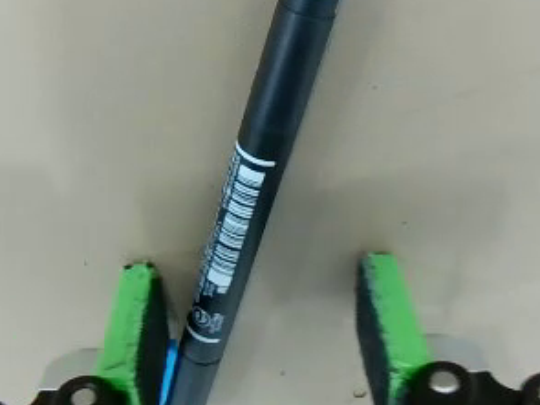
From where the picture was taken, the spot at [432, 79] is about 4.6 in away.
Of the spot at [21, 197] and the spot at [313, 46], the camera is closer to the spot at [313, 46].
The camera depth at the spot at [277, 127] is 4.4 in.
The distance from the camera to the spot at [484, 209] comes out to 5.4 in.
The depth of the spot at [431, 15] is 4.3 in.
